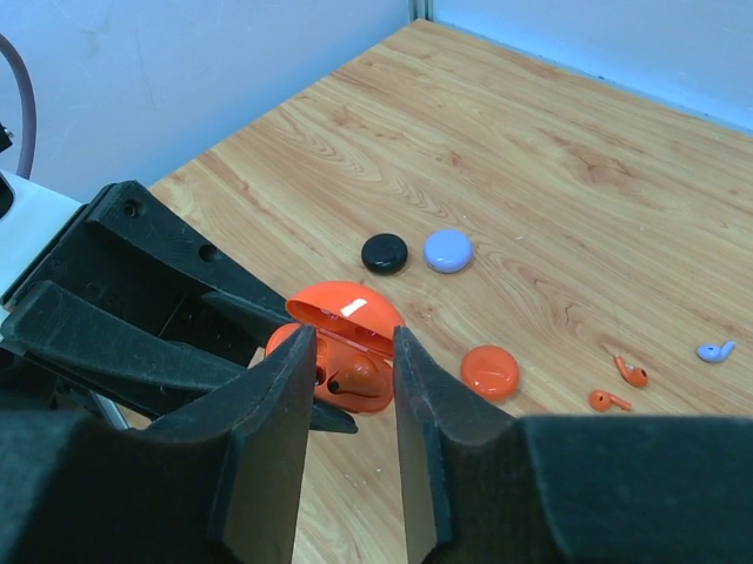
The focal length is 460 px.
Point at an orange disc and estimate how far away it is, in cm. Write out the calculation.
Pixel: (488, 369)
Endpoints: (465, 354), (516, 388)
Size in the image = sqrt((516 - 465)**2 + (388 - 354)**2) = 61 px
Actual size ~ 5.0 cm
Distance = focal length * actual size / size in the image = 460 * 5.0 / 61 = 37.7 cm
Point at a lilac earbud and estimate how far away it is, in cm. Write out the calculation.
Pixel: (712, 350)
Endpoints: (698, 355), (732, 350)
Size in the image = sqrt((732 - 698)**2 + (355 - 350)**2) = 34 px
Actual size ~ 2.8 cm
Distance = focal length * actual size / size in the image = 460 * 2.8 / 34 = 37.9 cm
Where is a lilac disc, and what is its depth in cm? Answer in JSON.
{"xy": [447, 250], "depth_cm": 46.7}
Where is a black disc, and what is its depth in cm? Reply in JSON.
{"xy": [385, 253], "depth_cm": 47.7}
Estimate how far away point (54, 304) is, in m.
0.153
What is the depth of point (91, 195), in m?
0.608
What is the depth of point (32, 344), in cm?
14.8
